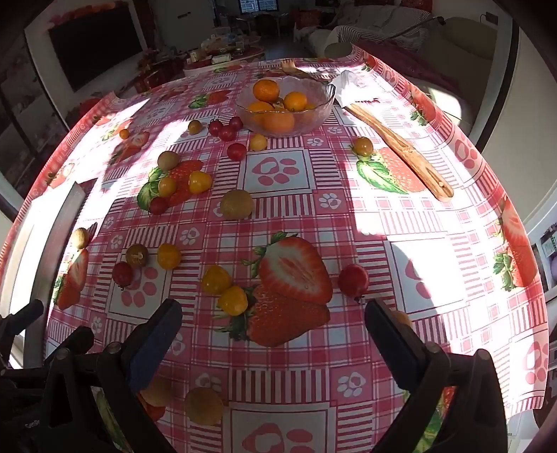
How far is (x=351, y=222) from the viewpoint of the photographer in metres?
0.178

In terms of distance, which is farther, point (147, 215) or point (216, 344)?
point (147, 215)

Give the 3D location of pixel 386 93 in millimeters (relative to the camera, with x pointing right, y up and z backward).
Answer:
(202, 249, -312)

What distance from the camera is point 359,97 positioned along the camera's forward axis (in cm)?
28.9

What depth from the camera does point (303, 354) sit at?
0.124m

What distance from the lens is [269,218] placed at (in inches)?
7.37

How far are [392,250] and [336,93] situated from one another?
0.855 ft

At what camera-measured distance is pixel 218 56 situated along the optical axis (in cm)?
131.1

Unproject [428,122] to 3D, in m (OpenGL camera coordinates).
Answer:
(0.218, 0.154, -0.233)

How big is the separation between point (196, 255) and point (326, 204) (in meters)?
0.121

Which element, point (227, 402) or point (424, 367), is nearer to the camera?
point (424, 367)

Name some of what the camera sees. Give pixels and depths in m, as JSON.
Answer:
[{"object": "wooden fork", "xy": [402, 149], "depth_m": 0.216}, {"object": "red cherry tomato", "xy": [353, 279], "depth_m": 0.138}]

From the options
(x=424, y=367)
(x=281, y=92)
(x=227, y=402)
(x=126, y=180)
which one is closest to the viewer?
(x=424, y=367)

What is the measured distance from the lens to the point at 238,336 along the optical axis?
0.441ft

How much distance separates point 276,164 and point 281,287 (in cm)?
13.3

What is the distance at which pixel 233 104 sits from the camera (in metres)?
0.330

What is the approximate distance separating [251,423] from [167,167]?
0.881ft

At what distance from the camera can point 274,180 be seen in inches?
8.37
